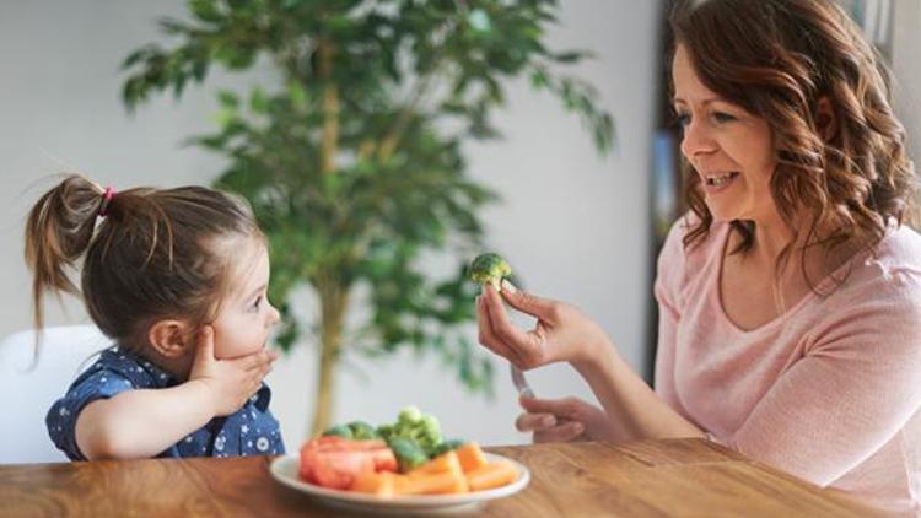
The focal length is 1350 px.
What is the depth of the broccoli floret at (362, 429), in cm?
129.5
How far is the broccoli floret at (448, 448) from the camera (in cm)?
128.8
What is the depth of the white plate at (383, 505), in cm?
120.5
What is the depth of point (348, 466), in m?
1.235
